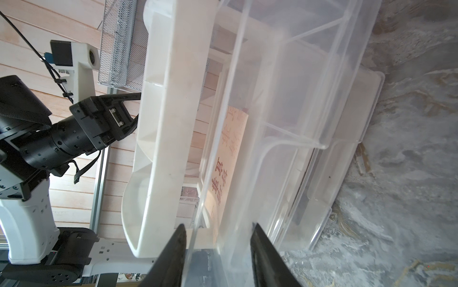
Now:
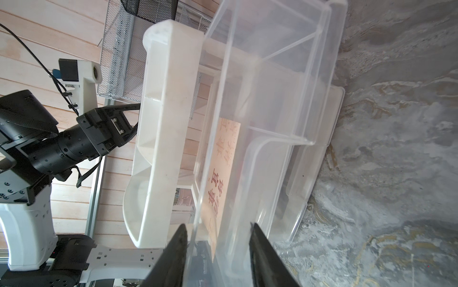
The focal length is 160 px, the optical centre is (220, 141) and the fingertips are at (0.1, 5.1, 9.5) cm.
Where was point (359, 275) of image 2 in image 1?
out of view
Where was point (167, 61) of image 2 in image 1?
[170, 38]
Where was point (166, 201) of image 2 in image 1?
[169, 203]
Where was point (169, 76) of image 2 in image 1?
[173, 55]
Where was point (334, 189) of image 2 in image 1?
[366, 198]
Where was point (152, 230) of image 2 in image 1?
[152, 237]
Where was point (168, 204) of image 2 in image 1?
[171, 207]
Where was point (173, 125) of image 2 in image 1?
[177, 113]
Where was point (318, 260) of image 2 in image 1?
[341, 277]
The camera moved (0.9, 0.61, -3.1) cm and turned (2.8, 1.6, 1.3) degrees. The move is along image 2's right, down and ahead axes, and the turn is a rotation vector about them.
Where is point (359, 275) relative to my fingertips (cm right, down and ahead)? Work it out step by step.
Match in image 1: out of view, so can't triangulate
Depth ≈ 17.7 cm
Right of the camera ≈ 15.5 cm
Down from the camera ≈ 13.8 cm
Offset = (right, down, depth) - fingertips = (15.5, 13.8, 17.7) - (0.1, 5.1, 9.5) = (15.4, 8.7, 8.2) cm
Between the fingers? no
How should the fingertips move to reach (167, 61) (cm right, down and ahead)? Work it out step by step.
Match in image 1: (170, 38)
Lens distortion: small
Corrected for the turn = (170, 38) rotated by (-2.8, -1.6, -1.3) degrees = (164, 49)
Parallax in y = 49 - 61 = -12 px
Pixels from centre = 49 - 141 = -92 px
Depth = (focal length * move down - pixels from centre * move ahead) / parallax = (160 * 0.61 - (-92) * (-3.1)) / (-12) = (97.6 - 285.2) / (-12) = -187.6 / (-12) = 15.6 cm
Right of the camera ≈ -5.1 cm
Down from the camera ≈ -7.2 cm
Offset = (right, down, depth) - fingertips = (-5.1, -7.2, 15.6) - (0.1, 5.1, 9.5) = (-5.2, -12.3, 6.1) cm
Between the fingers? no
